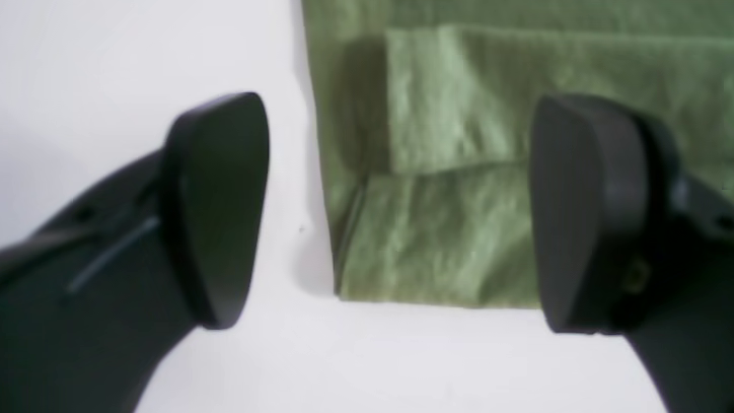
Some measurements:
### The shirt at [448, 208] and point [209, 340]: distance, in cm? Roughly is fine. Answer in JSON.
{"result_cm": 11}

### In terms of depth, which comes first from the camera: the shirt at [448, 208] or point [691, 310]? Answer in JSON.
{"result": "point [691, 310]"}

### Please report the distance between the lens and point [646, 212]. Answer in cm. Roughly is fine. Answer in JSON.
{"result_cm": 7}

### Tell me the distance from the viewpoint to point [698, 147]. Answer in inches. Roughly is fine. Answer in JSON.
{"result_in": 7}

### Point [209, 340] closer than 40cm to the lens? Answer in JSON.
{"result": true}

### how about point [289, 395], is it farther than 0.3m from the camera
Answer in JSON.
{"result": false}

